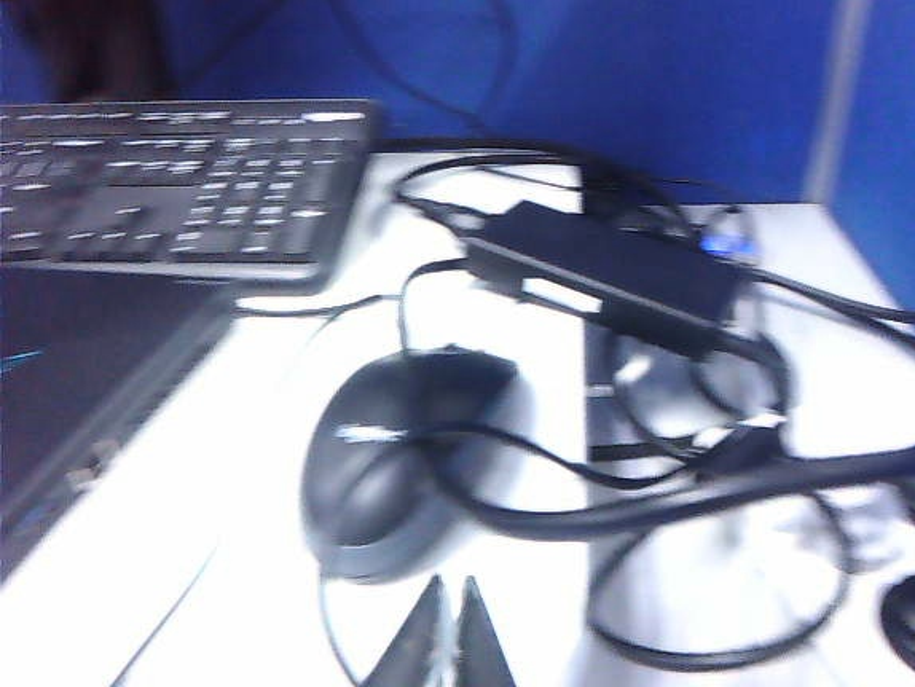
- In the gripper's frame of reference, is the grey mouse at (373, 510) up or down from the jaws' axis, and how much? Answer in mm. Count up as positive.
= -76
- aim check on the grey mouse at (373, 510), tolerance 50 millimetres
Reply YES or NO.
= NO.
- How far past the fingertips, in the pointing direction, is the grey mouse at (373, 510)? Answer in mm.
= 82
